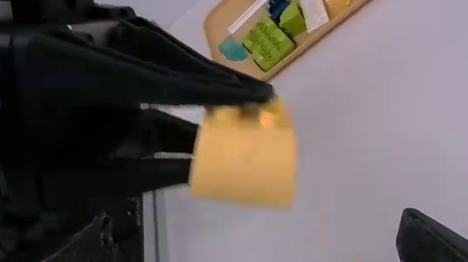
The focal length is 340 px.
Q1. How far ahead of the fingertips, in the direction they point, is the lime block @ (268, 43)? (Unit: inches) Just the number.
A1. 16.3

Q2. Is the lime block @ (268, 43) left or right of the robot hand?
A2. right

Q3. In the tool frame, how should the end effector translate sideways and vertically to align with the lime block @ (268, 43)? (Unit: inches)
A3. right by 0.8; down by 2.4

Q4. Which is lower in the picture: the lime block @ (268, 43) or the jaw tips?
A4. the jaw tips

